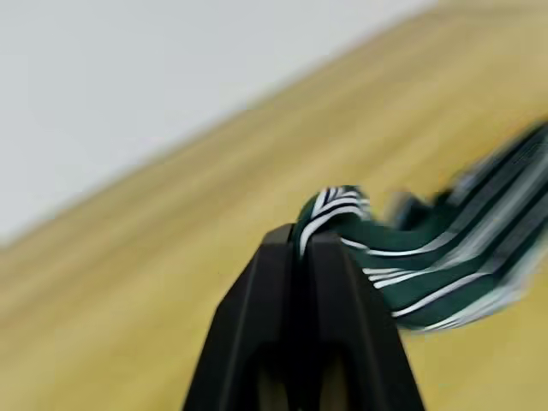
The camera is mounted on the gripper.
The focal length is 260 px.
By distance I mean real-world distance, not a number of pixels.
As the crow flies, the point at (473, 294) to the point at (492, 168) is 5.9 inches.
Along the camera's viewing axis, the point at (391, 381) is 1.8 inches out.
Looking through the camera, the point at (382, 275) is about 9.1 inches away.
Comparing the point at (489, 283) with the point at (492, 168), the nearer to the camera is the point at (489, 283).
